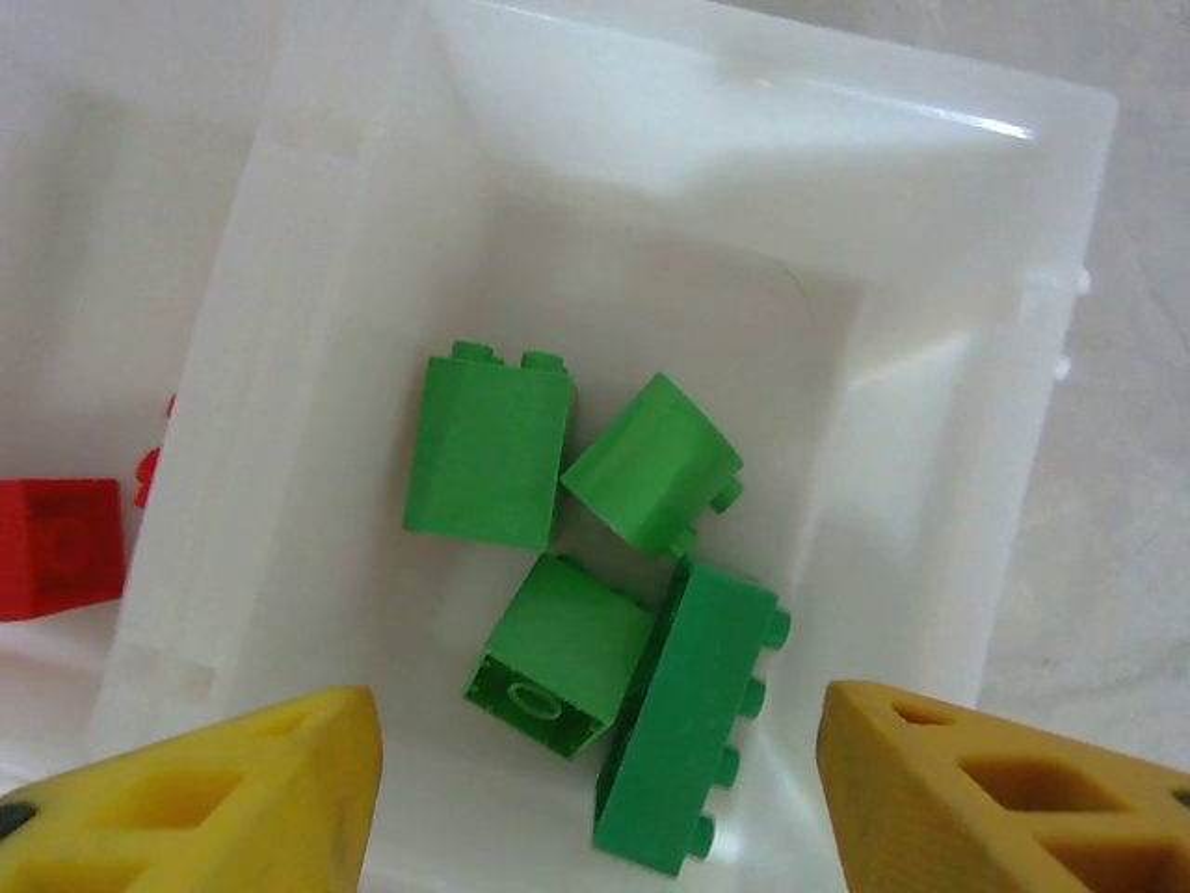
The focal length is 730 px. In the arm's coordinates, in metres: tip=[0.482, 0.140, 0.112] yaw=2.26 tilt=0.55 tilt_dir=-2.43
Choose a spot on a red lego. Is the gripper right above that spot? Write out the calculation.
Red lego: at (60, 525)
Spot straight below the gripper: (600, 639)
Error right in the picture ~ -0.128 m
Error up in the picture ~ 0.026 m
Picture right, in the arm's axes = (cos(yaw), sin(yaw)) = (cos(2.26), sin(2.26)) = (-0.636, 0.772)
Picture up, in the arm's axes = (-sin(yaw), cos(yaw)) = (-0.772, -0.636)
Move = error right * picture right + error up * picture up = -0.128 * (-0.636, 0.772) + 0.026 * (-0.772, -0.636) = (0.061, -0.115) m
New position = tip + move = (0.482, 0.140) + (0.061, -0.115) = (0.543, 0.025) m
Length of the move = sqrt(0.061**2 + (-0.115)**2) = 0.130 m
Lined up (within 0.02 m)? 0.130 >= 0.02, so no
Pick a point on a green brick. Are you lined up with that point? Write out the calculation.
Green brick: at (493, 423)
Spot straight below the gripper: (600, 639)
Error right in the picture ~ -0.022 m
Error up in the picture ~ 0.047 m
Picture right, in the arm's axes = (cos(yaw), sin(yaw)) = (cos(2.26), sin(2.26)) = (-0.636, 0.772)
Picture up, in the arm's axes = (-sin(yaw), cos(yaw)) = (-0.772, -0.636)
Move = error right * picture right + error up * picture up = -0.022 * (-0.636, 0.772) + 0.047 * (-0.772, -0.636) = (-0.022, -0.047) m
New position = tip + move = (0.482, 0.140) + (-0.022, -0.047) = (0.460, 0.093) m
Length of the move = sqrt((-0.022)**2 + (-0.047)**2) = 0.052 m
Lined up (within 0.02 m)? 0.052 >= 0.02, so no
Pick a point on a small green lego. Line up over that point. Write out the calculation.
Small green lego: at (662, 464)
Spot straight below the gripper: (600, 639)
Error right in the picture ~ 0.014 m
Error up in the picture ~ 0.038 m
Picture right, in the arm's axes = (cos(yaw), sin(yaw)) = (cos(2.26), sin(2.26)) = (-0.636, 0.772)
Picture up, in the arm's axes = (-sin(yaw), cos(yaw)) = (-0.772, -0.636)
Move = error right * picture right + error up * picture up = 0.014 * (-0.636, 0.772) + 0.038 * (-0.772, -0.636) = (-0.038, -0.013) m
New position = tip + move = (0.482, 0.140) + (-0.038, -0.013) = (0.444, 0.127) m
Length of the move = sqrt((-0.038)**2 + (-0.013)**2) = 0.040 m
Lined up already (within 0.02 m)? 0.040 >= 0.02, so no
